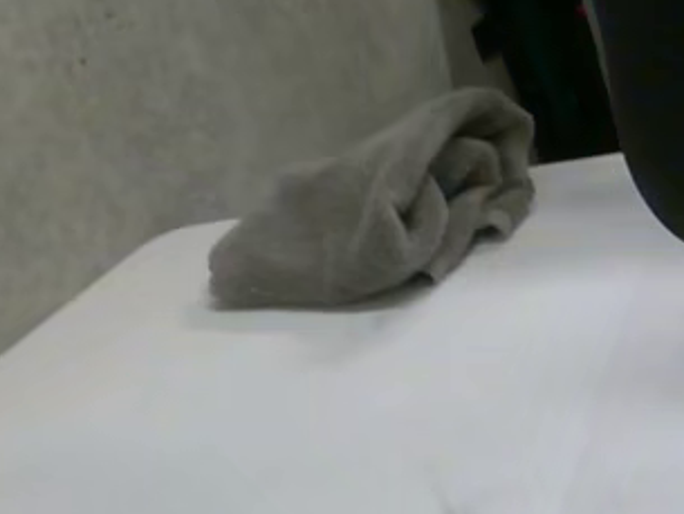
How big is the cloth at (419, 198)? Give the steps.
Physical size ≈ 26.6 cm
Edges: (216, 297), (531, 144)
Size in pixels = sqrt((531 - 216)^2 + (297 - 144)^2) = 350 px
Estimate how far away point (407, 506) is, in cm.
39.1
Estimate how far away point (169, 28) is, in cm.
107.1
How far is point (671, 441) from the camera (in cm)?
36.8
